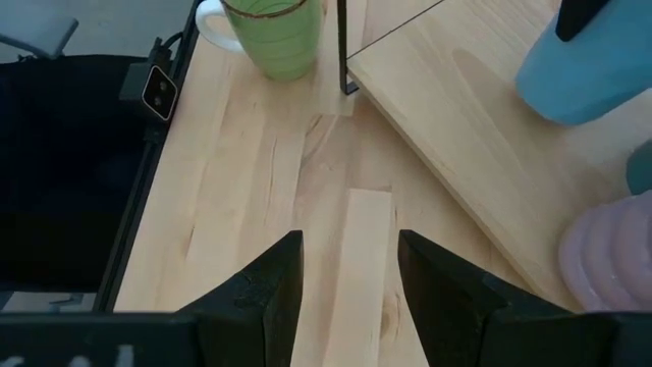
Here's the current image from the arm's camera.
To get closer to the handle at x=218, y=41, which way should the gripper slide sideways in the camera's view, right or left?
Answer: left
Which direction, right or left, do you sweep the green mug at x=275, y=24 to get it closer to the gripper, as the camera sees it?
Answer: right
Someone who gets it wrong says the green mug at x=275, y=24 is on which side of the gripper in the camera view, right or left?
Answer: right
